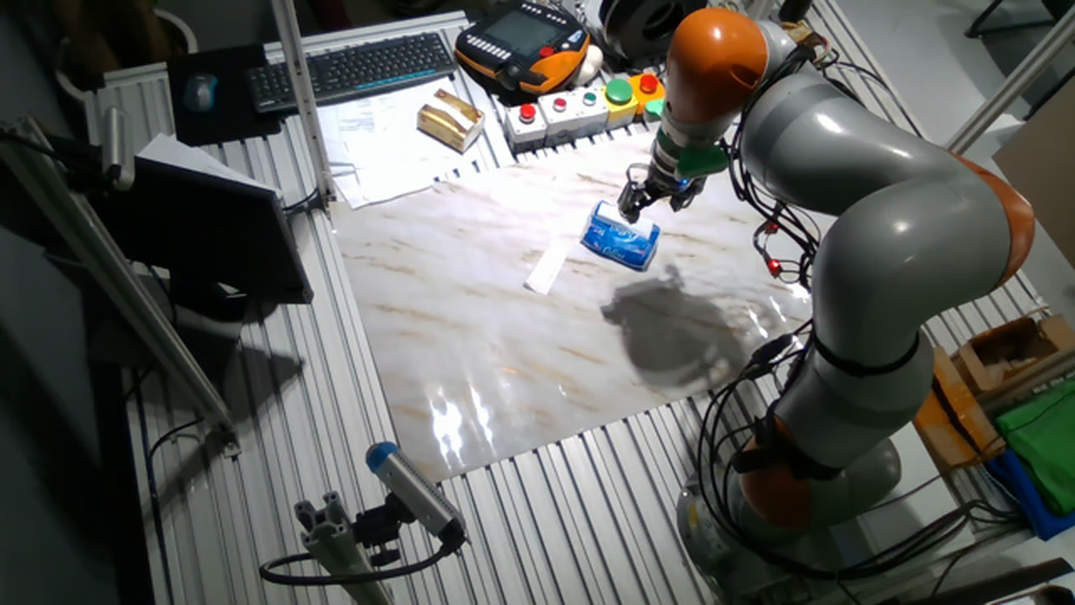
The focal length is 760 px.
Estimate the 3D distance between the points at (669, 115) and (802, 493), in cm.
53.7
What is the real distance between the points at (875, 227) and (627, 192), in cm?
57.4
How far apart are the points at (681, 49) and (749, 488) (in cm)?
56.9
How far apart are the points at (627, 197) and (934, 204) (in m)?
0.587
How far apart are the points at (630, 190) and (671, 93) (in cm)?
22.4
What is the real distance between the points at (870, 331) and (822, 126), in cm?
23.4
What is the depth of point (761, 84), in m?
0.998
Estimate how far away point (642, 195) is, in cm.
127.4
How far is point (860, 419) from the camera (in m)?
0.858
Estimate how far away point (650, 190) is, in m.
1.245
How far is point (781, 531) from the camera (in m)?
0.983
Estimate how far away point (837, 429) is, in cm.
88.0
